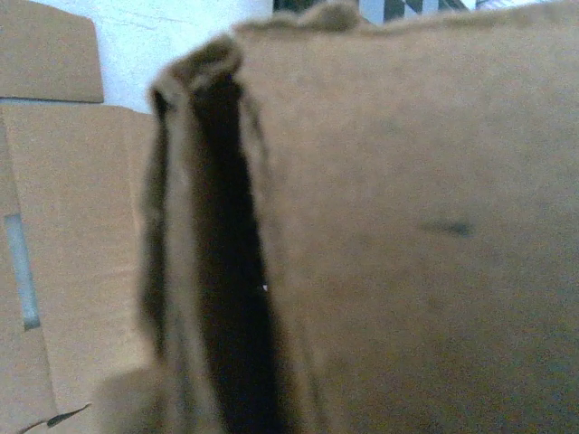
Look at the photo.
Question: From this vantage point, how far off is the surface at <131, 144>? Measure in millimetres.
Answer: 204 millimeters

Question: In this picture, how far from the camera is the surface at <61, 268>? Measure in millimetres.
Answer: 185 millimeters

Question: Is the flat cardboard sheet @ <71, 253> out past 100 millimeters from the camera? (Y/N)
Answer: Y

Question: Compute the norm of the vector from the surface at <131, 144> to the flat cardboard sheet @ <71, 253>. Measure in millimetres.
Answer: 69 millimeters

